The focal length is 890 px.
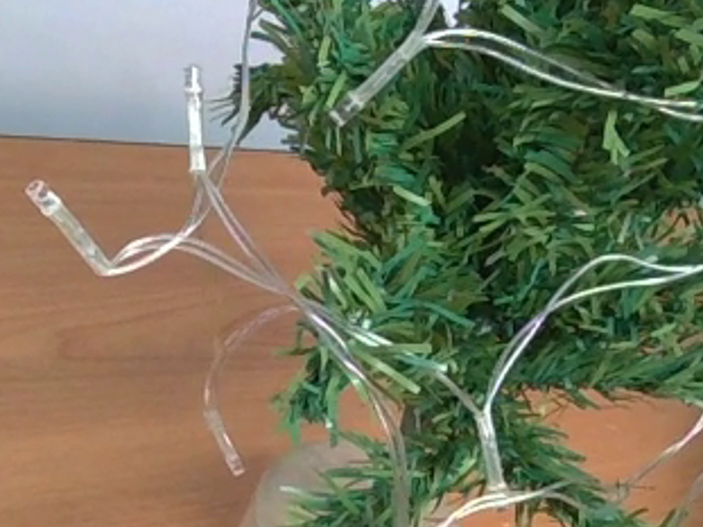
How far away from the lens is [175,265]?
0.539 m

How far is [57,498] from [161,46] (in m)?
0.359

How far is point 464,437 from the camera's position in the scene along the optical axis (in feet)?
0.831

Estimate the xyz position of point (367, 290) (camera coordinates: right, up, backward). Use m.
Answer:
(0.004, -0.007, -0.203)

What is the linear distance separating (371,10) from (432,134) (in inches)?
1.22

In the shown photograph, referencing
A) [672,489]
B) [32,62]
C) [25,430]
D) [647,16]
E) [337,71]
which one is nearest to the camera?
[647,16]

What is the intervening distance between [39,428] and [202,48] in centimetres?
33.6

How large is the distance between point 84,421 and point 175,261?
149 mm

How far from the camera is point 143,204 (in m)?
0.580

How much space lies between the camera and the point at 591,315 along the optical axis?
0.270 metres

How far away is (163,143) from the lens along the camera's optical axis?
684 mm

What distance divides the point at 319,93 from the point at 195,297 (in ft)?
1.122

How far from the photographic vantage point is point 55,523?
36.7 cm

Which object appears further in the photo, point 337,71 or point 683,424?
point 683,424

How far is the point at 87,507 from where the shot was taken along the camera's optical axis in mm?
379

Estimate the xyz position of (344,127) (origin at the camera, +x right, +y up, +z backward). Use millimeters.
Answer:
(-2, 31, -207)

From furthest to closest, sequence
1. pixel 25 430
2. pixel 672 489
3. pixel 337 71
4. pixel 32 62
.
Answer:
pixel 32 62
pixel 672 489
pixel 25 430
pixel 337 71

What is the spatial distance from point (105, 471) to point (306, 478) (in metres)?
0.100

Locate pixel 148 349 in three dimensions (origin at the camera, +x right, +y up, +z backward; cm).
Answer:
(-11.0, -4.7, -47.4)

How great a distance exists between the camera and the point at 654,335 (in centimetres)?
25.7

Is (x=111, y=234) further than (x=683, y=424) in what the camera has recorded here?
No

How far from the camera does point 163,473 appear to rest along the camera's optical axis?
40.9 cm

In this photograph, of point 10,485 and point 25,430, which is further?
point 25,430
